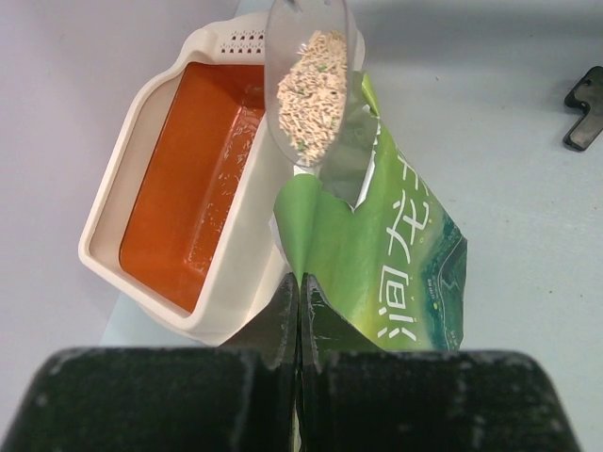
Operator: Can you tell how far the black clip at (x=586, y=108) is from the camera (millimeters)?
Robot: Estimated at 348mm.
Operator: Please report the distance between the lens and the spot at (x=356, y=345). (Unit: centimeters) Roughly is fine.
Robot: The depth is 8cm.
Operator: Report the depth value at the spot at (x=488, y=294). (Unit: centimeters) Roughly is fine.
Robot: Looks like 37cm.
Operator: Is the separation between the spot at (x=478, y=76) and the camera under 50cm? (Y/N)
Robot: Y
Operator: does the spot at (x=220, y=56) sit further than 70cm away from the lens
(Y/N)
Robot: N
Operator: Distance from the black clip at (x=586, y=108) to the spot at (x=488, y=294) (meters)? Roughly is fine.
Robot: The distance is about 0.20m.
